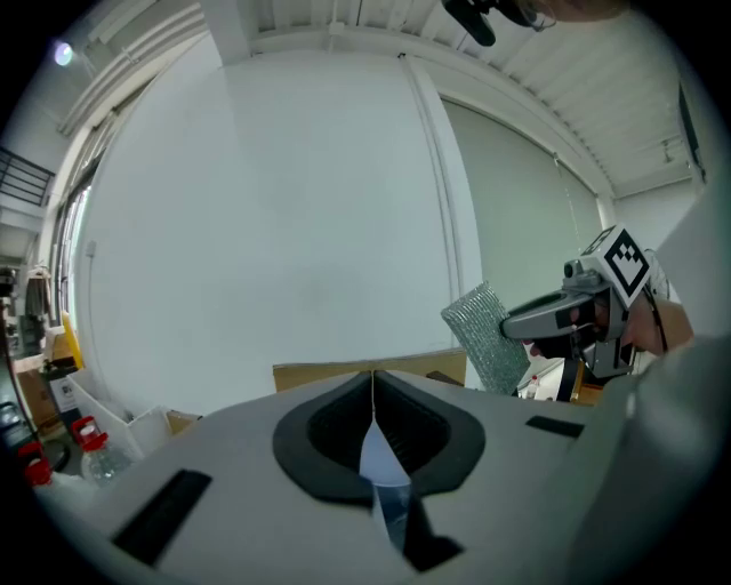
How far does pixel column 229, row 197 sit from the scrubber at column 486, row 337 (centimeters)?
around 73 centimeters
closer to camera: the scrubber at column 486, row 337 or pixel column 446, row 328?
the scrubber at column 486, row 337
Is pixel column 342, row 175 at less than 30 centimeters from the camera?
no
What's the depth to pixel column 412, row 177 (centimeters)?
around 54 centimeters
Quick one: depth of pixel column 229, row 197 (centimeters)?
around 43 centimeters
